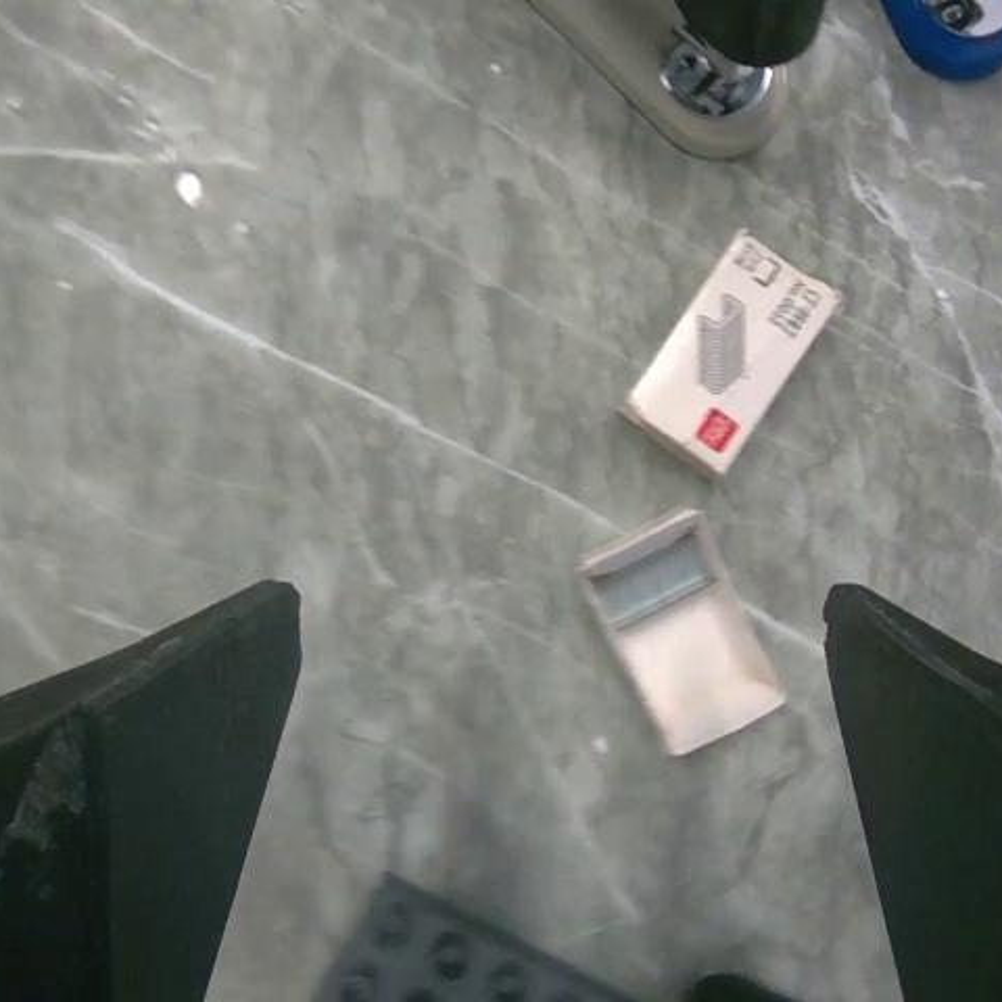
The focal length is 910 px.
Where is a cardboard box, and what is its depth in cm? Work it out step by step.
Position in the image: (760, 307)
Edge pixels: (668, 447), (789, 265)
Size in the image = sqrt((789 - 668)^2 + (447 - 265)^2) = 219 px
Real size: about 5.4 cm
Depth = focal length * real size / size in the image = 910 * 5.4 / 219 = 22.4 cm
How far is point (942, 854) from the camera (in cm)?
9.9
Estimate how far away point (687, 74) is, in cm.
22.6
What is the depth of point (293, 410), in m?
0.22
